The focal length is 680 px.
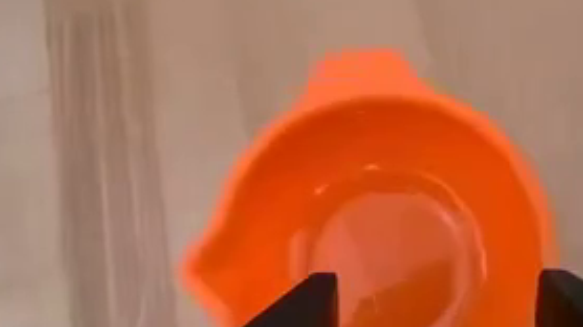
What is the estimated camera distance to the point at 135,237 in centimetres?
16.5

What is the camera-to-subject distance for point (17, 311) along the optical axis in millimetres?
164

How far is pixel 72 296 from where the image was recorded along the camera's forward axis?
0.534 ft

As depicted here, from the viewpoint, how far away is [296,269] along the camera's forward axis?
0.140 metres

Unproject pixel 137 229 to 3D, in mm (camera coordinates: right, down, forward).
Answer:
(-36, 16, 166)

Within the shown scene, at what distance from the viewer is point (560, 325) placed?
0.090 metres

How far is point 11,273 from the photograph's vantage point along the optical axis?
168 mm

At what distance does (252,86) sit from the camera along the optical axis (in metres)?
0.175

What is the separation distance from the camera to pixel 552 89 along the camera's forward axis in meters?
0.158

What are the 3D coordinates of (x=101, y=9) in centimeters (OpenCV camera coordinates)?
(-5.0, -4.1, 19.3)

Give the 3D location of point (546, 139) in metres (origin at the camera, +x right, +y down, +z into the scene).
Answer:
(0.060, -0.006, 0.154)

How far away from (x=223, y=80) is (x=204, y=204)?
0.033 metres

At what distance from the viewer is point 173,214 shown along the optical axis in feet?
0.544

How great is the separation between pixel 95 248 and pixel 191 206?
2.5 centimetres

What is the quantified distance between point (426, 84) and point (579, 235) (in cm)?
5.1
